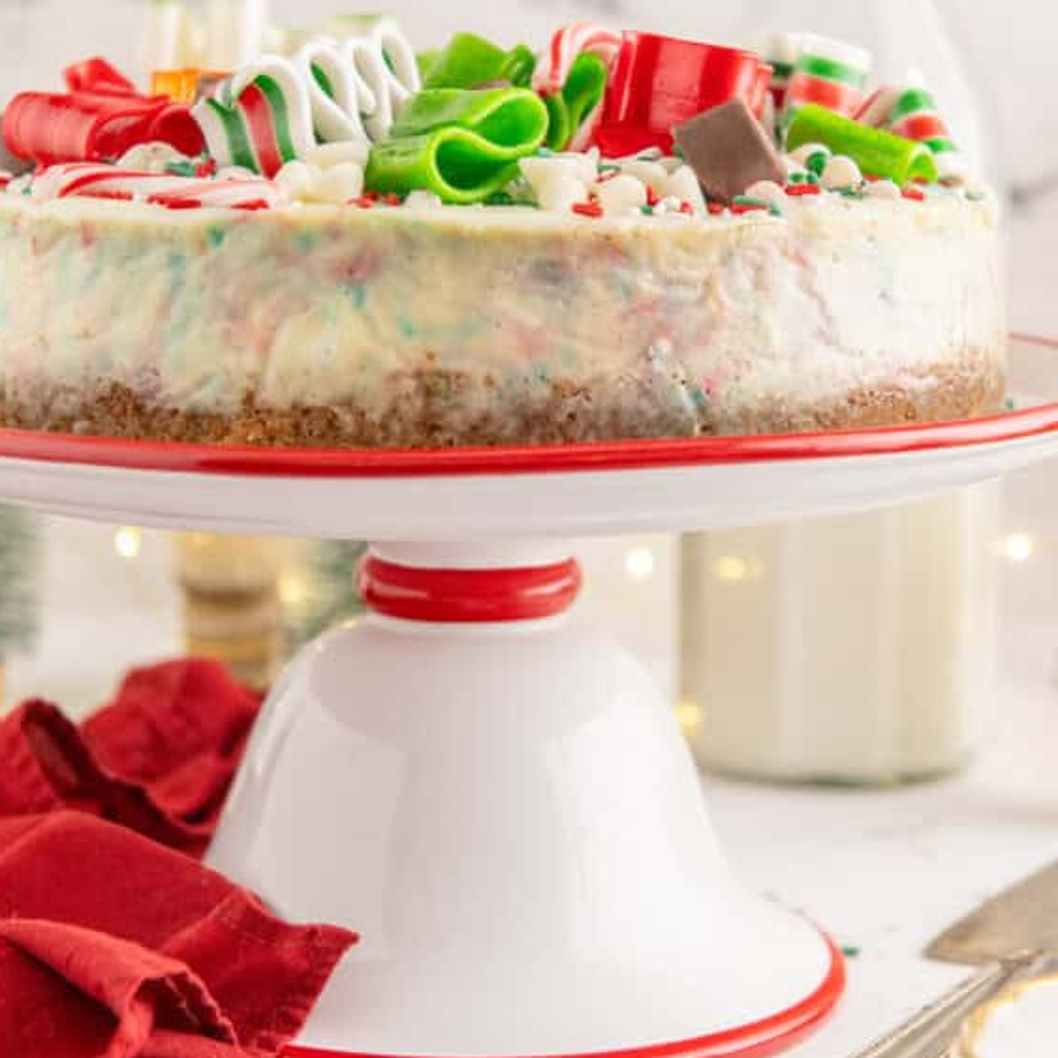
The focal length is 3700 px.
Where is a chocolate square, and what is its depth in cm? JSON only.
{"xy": [728, 149], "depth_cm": 76.0}
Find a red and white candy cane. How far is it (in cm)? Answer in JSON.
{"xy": [151, 186], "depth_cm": 75.5}
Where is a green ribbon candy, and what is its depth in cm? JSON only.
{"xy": [457, 141], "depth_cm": 74.7}
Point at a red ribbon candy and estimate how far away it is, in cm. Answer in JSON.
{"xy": [94, 119], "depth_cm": 80.3}
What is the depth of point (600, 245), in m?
0.726
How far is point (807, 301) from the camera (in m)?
0.745
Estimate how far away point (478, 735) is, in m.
0.795
